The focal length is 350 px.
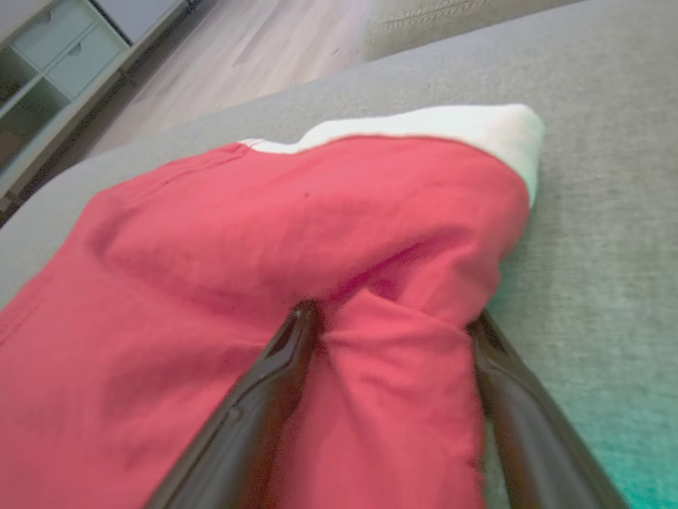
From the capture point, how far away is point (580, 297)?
78 mm

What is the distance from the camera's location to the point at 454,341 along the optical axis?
7.6 cm

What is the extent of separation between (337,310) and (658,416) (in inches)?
2.97

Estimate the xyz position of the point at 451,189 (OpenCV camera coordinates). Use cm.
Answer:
(2.9, -1.7, 8.7)

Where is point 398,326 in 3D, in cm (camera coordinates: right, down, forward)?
(1.4, 1.7, 7.9)

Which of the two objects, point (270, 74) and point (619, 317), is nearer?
point (619, 317)

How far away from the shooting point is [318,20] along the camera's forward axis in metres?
1.43

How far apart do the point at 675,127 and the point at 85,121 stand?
102.04 inches

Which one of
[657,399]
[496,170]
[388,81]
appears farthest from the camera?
[388,81]

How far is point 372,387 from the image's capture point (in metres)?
0.08

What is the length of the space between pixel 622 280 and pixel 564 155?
4.9 cm

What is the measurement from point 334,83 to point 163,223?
16.3 centimetres

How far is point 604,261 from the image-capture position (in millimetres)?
80

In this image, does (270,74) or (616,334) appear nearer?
(616,334)

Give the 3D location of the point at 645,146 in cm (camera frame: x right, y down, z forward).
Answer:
(9.1, -3.3, 9.4)

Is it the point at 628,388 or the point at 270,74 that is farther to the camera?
the point at 270,74

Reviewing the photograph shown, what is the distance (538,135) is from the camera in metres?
0.10

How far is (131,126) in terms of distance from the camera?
5.698ft

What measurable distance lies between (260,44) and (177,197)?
1713 mm

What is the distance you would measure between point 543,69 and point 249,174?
127 mm

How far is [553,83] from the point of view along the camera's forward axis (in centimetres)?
13.1

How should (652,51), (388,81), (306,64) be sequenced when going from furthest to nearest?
(306,64)
(388,81)
(652,51)

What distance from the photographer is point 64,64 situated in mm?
1729
